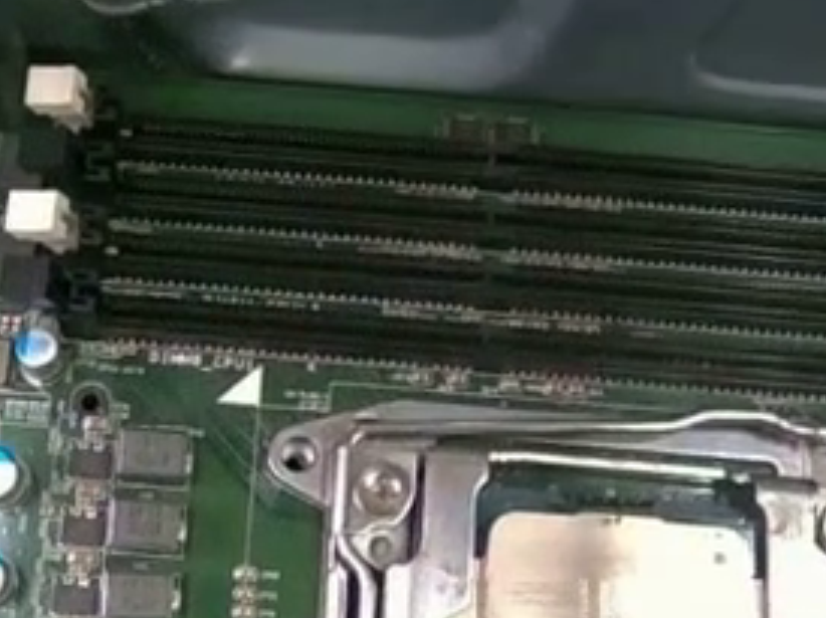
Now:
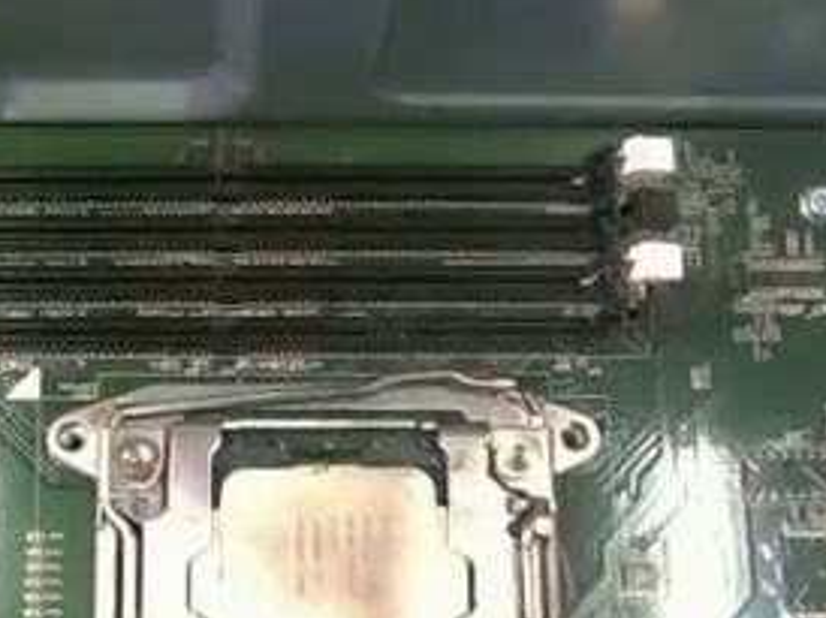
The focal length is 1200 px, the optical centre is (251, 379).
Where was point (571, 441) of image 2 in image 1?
out of view
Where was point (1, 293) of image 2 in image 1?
[220, 274]
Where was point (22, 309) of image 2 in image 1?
[244, 295]
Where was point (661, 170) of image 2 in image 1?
out of view
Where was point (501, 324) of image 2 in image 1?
[823, 361]
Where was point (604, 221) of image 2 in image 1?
out of view
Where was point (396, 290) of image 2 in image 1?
[699, 311]
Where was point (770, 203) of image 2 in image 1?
out of view
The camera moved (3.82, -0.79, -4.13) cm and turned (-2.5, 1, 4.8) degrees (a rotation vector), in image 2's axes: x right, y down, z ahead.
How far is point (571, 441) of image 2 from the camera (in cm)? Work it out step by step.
Match in image 1: out of view, so can't triangulate
Depth ≈ 22.8 cm
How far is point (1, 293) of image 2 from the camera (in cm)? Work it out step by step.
Match in image 1: (220, 274)
Lens distortion: small
With the camera's turn undone = (220, 274) rotated by (2.5, -1, -4.8) degrees = (188, 225)
Disparity in x = 188 - 1 = 187 px
Pixels from centre = 188 - 251 = -63 px
Depth = (focal length × move right - pixels from centre × move ahead) / disparity = (1200 × 3.82 - (-63) × (-4.13)) / 187 = (4584 - 260.19) / 187 = 4323.81 / 187 = 23.1 cm
